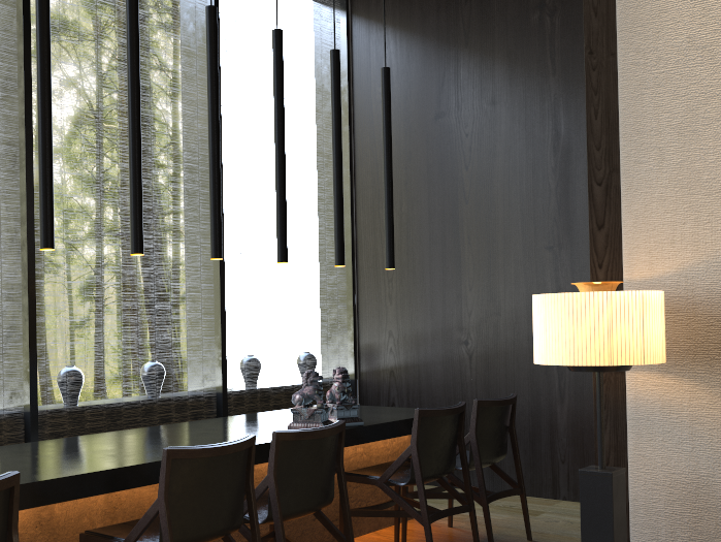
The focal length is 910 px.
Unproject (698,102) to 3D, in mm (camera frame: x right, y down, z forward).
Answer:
(1031, -511, 2895)

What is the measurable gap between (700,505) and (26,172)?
3.81 m

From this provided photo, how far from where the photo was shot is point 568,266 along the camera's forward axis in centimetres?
633

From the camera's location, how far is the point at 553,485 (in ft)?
20.8

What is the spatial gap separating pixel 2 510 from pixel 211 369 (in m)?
3.51

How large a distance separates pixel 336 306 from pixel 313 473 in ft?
12.1

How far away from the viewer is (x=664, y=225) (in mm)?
2939

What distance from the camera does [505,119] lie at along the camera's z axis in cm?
665

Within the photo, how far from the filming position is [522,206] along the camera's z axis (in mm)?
6551

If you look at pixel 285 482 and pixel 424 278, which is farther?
pixel 424 278

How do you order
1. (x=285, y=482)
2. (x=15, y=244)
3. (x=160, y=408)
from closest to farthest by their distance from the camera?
(x=285, y=482) < (x=15, y=244) < (x=160, y=408)

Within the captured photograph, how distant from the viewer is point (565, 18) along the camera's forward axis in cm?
641

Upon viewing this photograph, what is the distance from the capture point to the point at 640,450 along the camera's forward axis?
2.96 m

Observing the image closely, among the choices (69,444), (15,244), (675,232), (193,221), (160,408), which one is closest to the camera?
(675,232)

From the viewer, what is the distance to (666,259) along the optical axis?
293 centimetres

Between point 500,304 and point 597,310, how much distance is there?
4041 millimetres

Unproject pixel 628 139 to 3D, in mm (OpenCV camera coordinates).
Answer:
(858, -418, 3019)

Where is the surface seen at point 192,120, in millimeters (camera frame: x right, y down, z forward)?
(-1173, -1048, 6355)

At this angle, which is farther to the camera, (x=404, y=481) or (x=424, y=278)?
(x=424, y=278)

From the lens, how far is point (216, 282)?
20.2 ft

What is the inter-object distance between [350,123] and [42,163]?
13.1 ft

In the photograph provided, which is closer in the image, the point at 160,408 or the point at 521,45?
the point at 160,408

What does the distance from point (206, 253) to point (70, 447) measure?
7.43 feet
